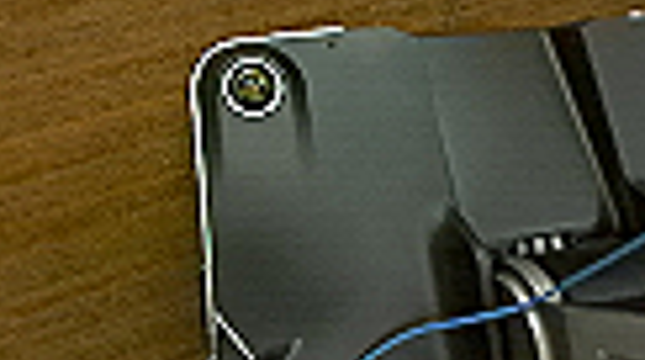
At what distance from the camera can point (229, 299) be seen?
420 mm

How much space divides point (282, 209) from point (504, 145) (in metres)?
0.25

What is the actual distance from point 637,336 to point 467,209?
20.0 centimetres

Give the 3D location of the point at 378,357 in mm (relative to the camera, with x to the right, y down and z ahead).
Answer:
(47, 148, 405)

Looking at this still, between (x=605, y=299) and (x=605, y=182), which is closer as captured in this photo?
(x=605, y=299)

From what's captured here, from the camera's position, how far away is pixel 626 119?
488 mm

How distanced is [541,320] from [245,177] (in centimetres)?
27.0

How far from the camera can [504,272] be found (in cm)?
37.1

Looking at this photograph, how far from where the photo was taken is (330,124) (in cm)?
45.4

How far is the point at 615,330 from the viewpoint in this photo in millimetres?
303

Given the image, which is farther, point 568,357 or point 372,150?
point 372,150

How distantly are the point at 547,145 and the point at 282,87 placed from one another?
29.1 centimetres

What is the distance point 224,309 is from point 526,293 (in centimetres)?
24.4

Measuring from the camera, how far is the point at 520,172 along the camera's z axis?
48.9 centimetres

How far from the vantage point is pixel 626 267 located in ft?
1.13

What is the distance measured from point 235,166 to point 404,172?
6.13 inches

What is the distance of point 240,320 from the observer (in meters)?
0.42

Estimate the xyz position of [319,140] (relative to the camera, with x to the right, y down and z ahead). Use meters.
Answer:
(-0.002, -0.037, 0.450)

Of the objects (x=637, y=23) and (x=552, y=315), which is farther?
(x=637, y=23)

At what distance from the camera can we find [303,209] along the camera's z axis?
0.44 metres

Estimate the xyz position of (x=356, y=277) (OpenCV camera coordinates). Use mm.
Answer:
(31, 86, 425)
